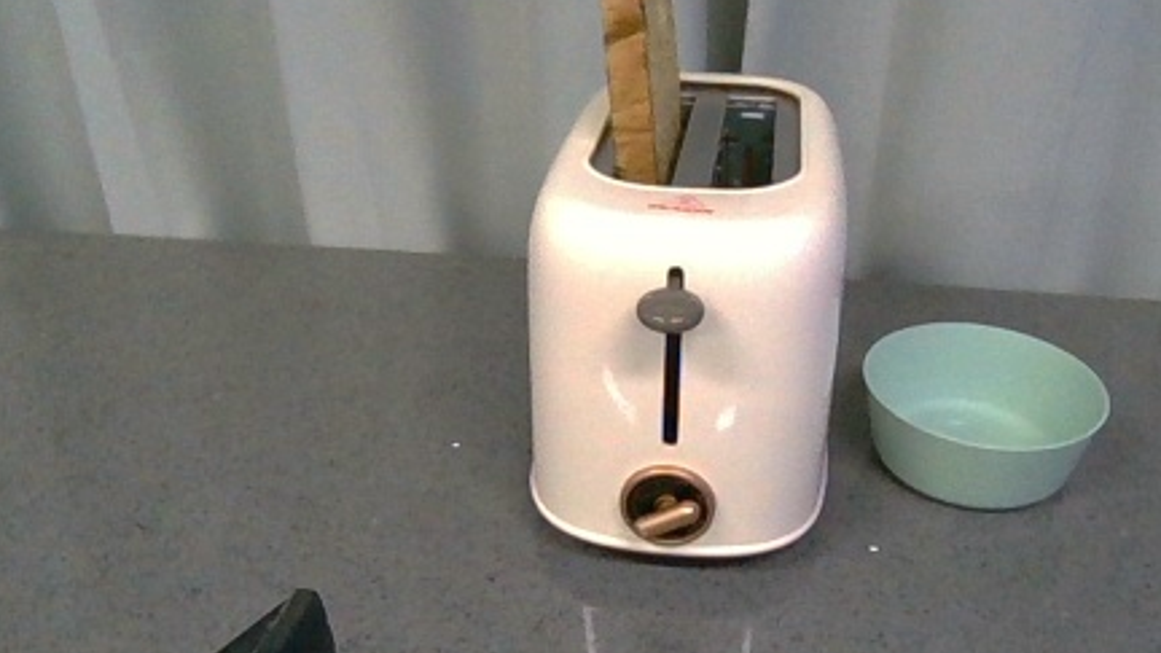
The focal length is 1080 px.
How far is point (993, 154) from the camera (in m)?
0.695
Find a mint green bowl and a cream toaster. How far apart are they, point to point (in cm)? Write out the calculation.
Mint green bowl: pixel (987, 415), depth ≈ 58.6 cm
Cream toaster: pixel (689, 294), depth ≈ 38.4 cm
Offset in the image plane ≈ 17.5 cm
Depth offset = 58.6 − 38.4 = 20.2 cm
Total distance = √(offset in the image plane² + depth offset²) = √(17.5² + 20.2²) = 26.7 cm
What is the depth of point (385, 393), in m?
0.603
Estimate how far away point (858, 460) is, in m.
0.553
